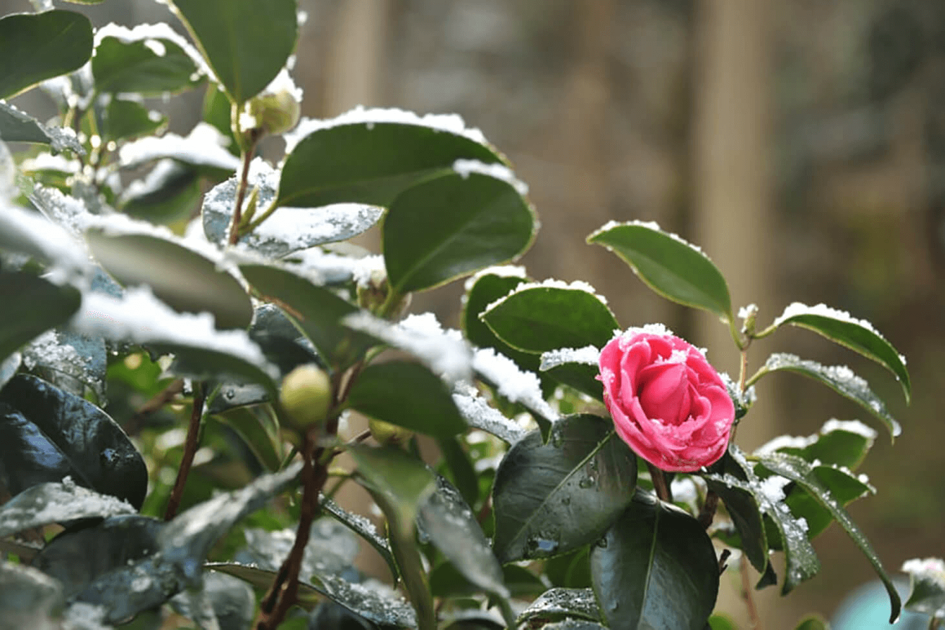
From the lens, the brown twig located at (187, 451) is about 486 millimeters away.
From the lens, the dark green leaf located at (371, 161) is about 435 millimeters away.
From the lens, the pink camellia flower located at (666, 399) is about 484 millimeters away.
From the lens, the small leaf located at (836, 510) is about 495 millimeters away.
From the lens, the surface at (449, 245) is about 423 millimeters away.
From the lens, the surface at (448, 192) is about 413 millimeters away.
